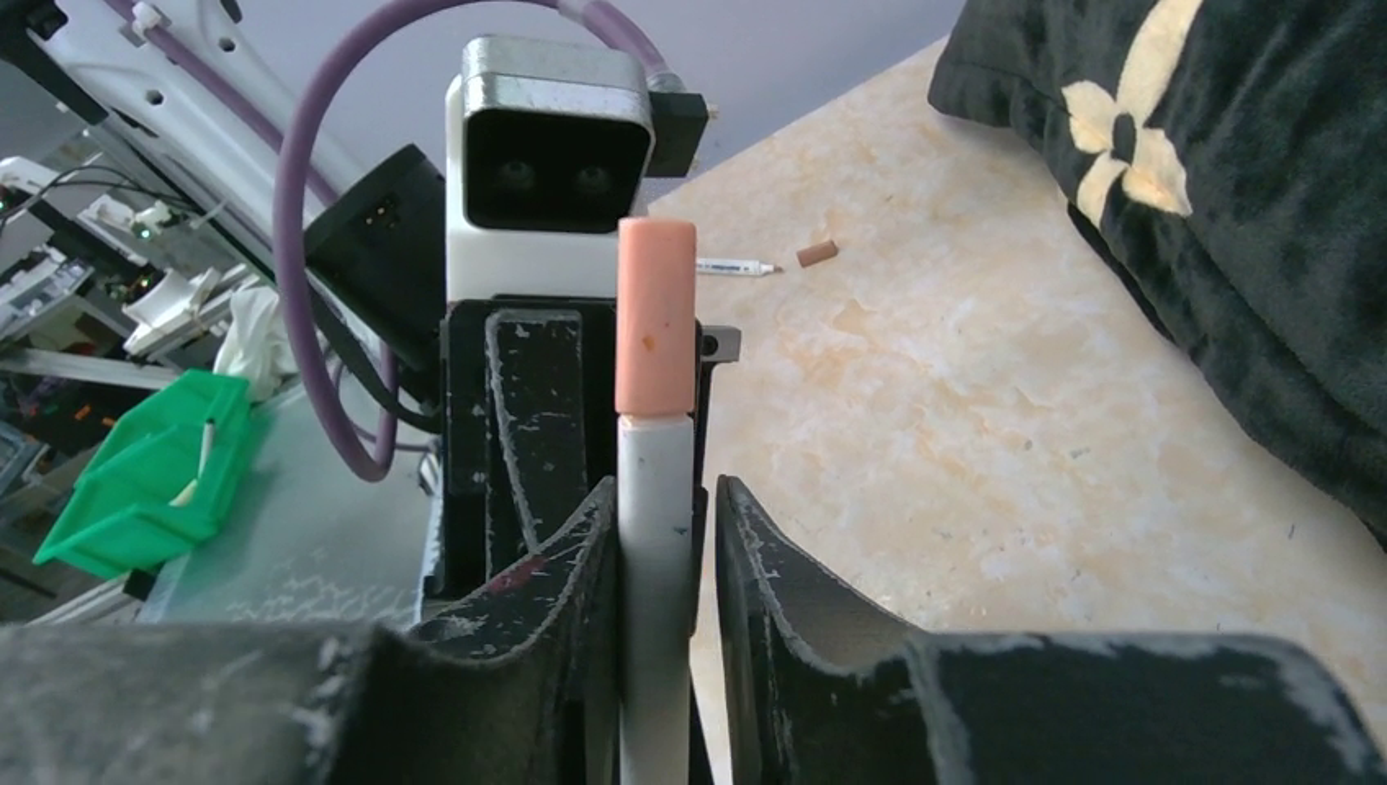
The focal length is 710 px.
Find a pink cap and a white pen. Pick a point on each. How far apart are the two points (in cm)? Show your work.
Pink cap: pixel (656, 241), depth ≈ 11.1 cm
White pen: pixel (753, 269), depth ≈ 59.8 cm
Difference across the image ≈ 10.1 cm
Depth difference = 59.8 - 11.1 = 48.7 cm
Straight-line distance = √(difference across the image² + depth difference²) = √(10.1² + 48.7²) = 49.7 cm
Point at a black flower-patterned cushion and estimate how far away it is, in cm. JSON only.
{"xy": [1196, 107], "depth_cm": 29.5}
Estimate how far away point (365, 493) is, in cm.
65.5
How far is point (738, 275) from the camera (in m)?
0.61
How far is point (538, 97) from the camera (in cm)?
14.7
